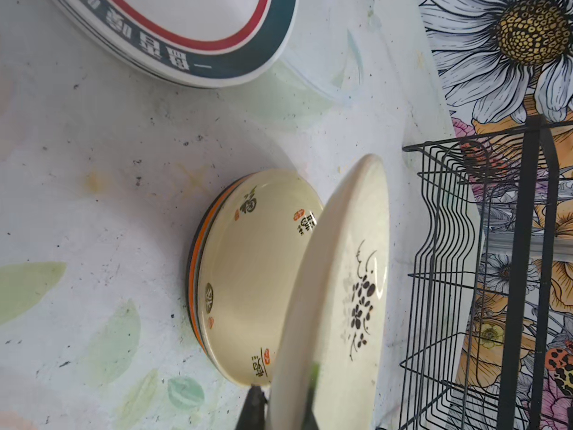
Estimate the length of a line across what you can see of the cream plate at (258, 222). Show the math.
Actual size: about 12.8 cm
Edge pixels: (215, 365), (274, 169)
Size in the image = sqrt((274 - 215)^2 + (365 - 169)^2) = 205 px
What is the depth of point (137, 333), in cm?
19.8
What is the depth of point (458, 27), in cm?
46.9
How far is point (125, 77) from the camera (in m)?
0.18
